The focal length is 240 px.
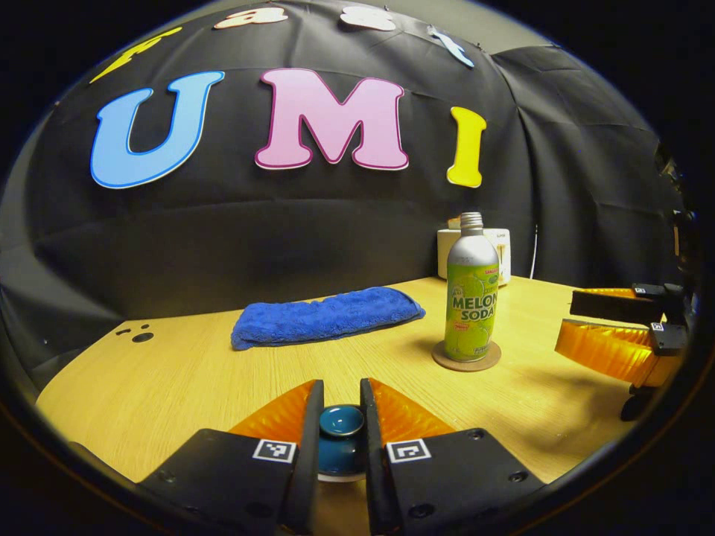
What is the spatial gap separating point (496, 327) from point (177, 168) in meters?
0.68

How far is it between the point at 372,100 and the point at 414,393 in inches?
26.05

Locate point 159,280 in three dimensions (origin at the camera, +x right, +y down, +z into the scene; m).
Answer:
(-0.450, 0.029, 0.404)

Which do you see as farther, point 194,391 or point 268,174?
point 268,174

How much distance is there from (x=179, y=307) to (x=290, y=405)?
529 millimetres

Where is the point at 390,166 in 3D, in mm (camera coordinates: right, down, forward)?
(86, -287, 541)

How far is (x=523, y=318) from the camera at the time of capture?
348mm

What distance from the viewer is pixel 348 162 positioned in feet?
1.64

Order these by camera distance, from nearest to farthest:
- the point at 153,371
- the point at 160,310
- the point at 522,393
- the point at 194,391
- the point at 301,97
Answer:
the point at 522,393, the point at 194,391, the point at 153,371, the point at 301,97, the point at 160,310

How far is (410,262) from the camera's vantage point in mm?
684

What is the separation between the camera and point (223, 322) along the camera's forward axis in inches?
17.58

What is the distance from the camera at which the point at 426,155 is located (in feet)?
1.86

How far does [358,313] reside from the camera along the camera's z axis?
426 mm

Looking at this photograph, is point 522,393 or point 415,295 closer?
point 522,393

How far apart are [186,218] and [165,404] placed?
40.2 centimetres

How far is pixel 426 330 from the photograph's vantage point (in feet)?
1.23

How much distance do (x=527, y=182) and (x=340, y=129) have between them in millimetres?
767

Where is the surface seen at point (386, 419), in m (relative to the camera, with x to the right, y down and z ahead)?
(0.015, 0.080, 0.090)

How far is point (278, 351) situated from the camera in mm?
335

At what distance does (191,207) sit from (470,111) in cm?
84.3

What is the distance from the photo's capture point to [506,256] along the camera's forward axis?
525mm

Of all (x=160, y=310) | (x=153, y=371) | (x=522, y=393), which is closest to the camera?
(x=522, y=393)

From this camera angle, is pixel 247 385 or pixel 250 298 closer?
pixel 247 385
